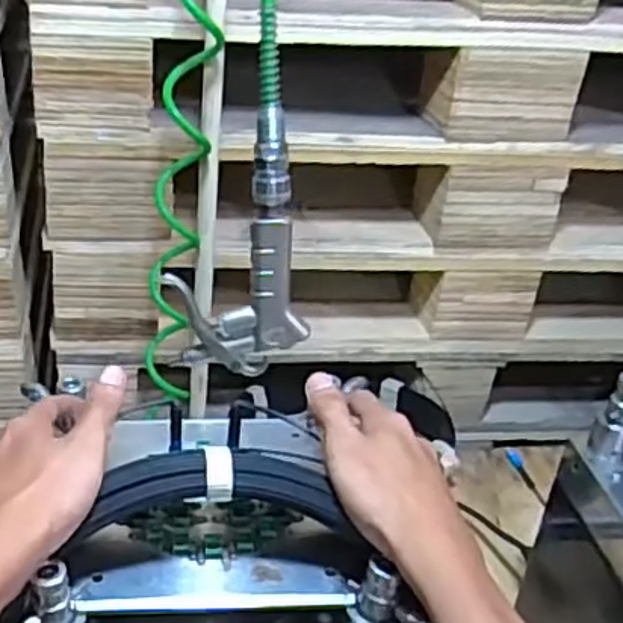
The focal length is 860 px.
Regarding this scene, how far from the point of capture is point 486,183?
103.4 centimetres

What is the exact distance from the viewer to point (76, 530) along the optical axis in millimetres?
421

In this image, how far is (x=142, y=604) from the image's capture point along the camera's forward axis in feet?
1.469

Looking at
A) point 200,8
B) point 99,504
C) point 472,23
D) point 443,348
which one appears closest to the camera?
point 99,504

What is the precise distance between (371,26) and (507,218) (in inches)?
10.60

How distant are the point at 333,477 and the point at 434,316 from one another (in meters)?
0.651

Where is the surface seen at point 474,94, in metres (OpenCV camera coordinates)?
(0.170, -0.229, 0.982)

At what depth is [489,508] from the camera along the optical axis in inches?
38.05

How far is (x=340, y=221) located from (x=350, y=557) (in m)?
0.654

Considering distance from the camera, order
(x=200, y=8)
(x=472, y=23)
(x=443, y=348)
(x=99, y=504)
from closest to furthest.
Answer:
(x=99, y=504)
(x=200, y=8)
(x=472, y=23)
(x=443, y=348)

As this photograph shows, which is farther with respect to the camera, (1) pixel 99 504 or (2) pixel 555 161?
(2) pixel 555 161

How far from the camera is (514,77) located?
38.85 inches

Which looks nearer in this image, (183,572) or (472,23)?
(183,572)

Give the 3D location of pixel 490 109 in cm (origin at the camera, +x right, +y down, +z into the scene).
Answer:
(19.0, -21.5, 99.4)

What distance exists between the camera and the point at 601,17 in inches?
39.13

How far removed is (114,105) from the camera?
920 millimetres

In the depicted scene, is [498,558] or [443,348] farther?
[443,348]

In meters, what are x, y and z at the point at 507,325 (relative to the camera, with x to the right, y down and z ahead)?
(0.241, 0.022, 1.118)

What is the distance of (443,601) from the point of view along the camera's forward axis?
1.288 feet

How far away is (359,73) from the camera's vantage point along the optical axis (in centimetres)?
122.0

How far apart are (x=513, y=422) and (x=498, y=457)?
15.5cm

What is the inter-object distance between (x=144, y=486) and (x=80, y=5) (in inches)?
23.71

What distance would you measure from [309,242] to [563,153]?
29.9 centimetres
